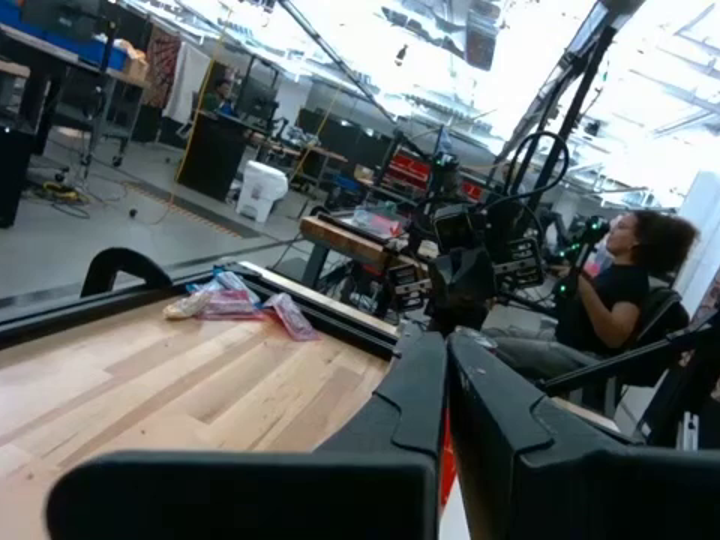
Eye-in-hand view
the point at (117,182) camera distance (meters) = 5.15
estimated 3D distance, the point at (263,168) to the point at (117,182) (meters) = 1.45
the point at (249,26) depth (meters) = 5.15
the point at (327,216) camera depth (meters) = 2.01
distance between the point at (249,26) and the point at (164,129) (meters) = 1.51
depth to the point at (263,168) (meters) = 5.54
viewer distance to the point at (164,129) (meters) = 5.66
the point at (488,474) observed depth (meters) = 0.07
